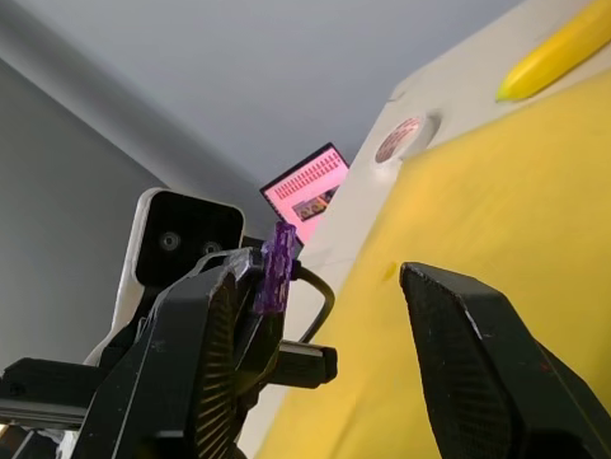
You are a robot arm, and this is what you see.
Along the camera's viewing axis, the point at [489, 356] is 7 cm out.
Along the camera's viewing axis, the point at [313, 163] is 110 cm out.
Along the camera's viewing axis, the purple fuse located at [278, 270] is 10 cm out.
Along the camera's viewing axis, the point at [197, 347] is 7 cm out.
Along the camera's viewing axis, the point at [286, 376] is 18 cm out.
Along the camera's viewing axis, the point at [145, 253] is 20 cm out.
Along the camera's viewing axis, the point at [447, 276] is 9 cm out.
